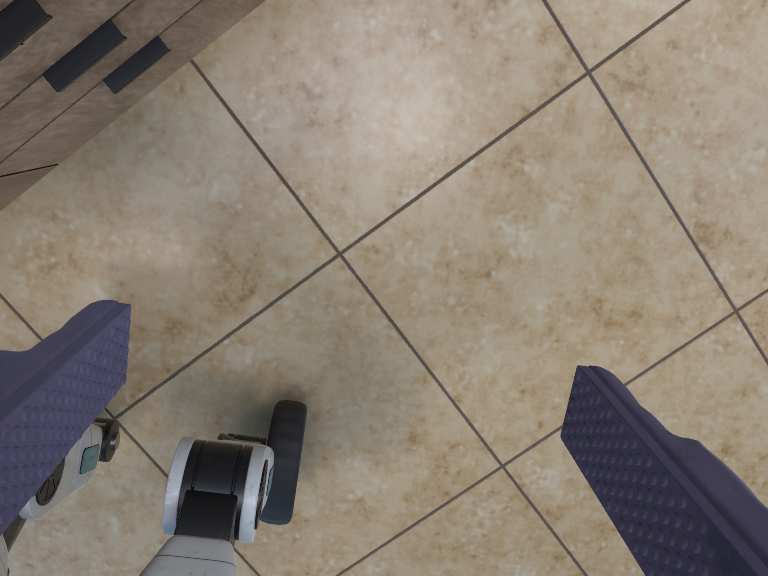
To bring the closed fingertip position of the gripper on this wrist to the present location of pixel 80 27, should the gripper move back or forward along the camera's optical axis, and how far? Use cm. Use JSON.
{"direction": "forward", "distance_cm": 38.3}

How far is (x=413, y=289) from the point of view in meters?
1.269

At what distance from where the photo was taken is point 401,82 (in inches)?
46.35

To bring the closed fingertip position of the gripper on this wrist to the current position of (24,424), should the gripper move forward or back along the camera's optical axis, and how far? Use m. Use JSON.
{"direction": "back", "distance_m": 0.071}

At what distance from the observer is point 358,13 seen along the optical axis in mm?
1147

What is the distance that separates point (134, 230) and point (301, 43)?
16.81 inches

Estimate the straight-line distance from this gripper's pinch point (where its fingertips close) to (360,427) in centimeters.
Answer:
115.2

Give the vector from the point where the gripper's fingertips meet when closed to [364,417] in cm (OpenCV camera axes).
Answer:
(-2.8, 21.9, 112.2)

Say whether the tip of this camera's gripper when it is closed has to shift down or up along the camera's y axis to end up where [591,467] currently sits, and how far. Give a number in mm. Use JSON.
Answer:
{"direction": "down", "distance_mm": 22}

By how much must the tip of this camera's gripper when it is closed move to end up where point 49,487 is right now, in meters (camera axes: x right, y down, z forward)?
(-0.403, 0.221, 0.663)

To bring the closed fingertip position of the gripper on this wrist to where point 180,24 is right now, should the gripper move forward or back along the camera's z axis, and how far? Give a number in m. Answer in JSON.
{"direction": "forward", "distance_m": 0.589}

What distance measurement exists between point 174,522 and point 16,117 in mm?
478

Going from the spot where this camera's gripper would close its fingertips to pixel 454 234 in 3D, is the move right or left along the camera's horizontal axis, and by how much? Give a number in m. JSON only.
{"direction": "right", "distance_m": 0.133}

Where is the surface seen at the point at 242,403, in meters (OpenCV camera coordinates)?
(-0.262, 0.214, 1.311)

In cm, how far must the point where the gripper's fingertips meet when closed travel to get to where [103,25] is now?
54.6

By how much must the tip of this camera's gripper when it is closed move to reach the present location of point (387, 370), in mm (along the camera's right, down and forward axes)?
(15, 128, 1100)

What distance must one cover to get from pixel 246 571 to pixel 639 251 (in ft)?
3.192

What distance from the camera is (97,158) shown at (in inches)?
46.77

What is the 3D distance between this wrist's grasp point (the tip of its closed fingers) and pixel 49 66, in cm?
55.2

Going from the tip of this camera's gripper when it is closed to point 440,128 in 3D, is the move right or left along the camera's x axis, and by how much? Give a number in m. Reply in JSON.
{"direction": "right", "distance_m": 0.105}
